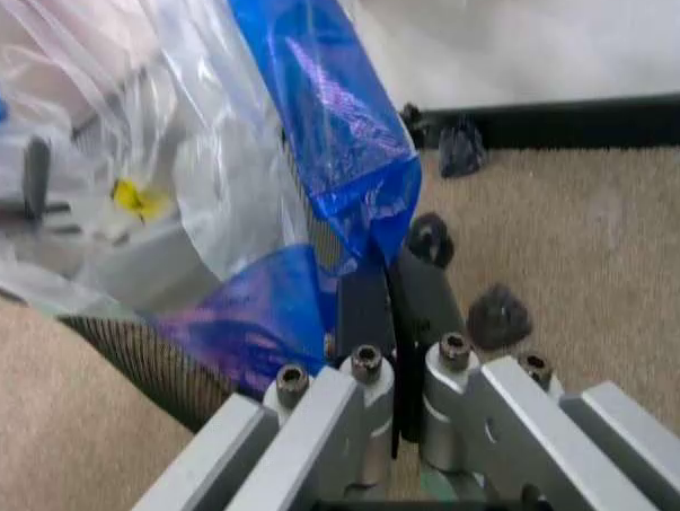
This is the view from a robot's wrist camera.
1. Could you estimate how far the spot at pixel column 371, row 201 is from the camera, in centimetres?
12.6 cm
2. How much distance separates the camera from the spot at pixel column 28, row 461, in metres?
0.523 m
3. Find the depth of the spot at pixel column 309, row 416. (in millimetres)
71 mm
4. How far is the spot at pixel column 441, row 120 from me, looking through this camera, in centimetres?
52.7 cm
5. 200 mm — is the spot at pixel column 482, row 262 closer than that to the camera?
no
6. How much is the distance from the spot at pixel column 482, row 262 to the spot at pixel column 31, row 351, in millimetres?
799 mm
